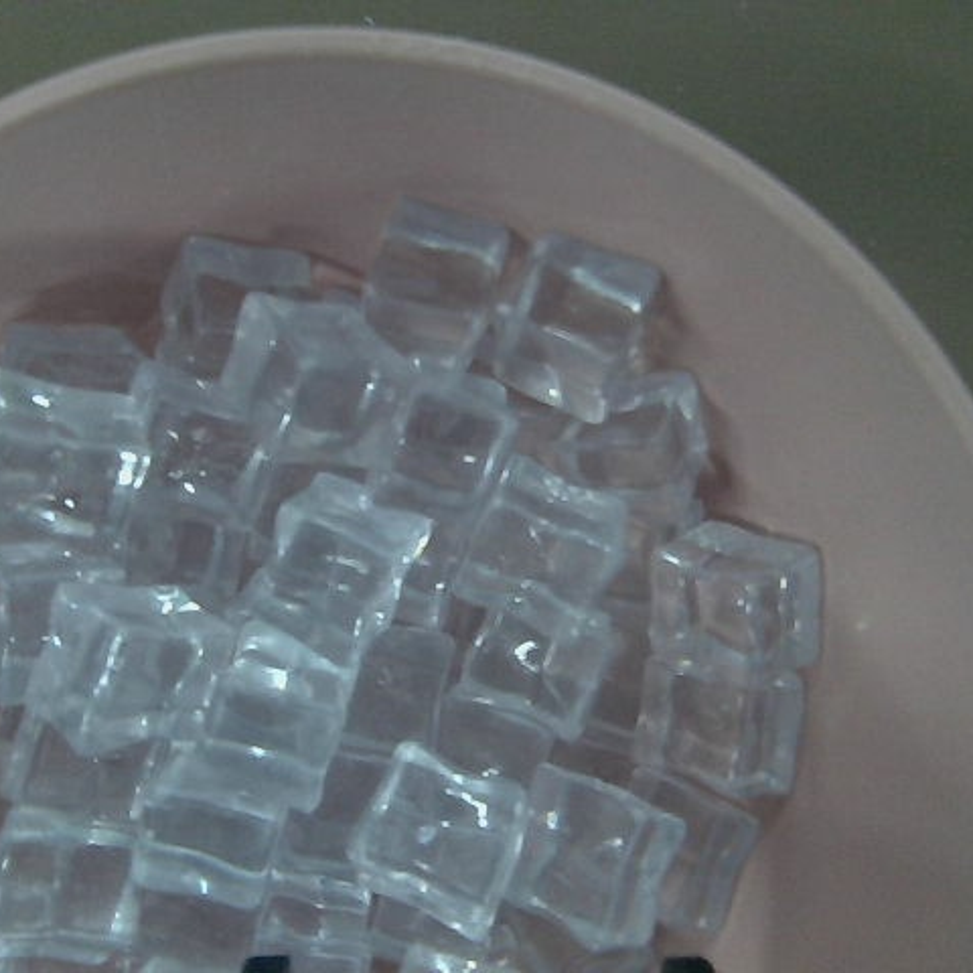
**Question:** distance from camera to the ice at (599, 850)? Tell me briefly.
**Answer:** 0.16 m, roughly.

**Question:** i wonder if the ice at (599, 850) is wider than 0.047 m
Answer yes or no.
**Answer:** no

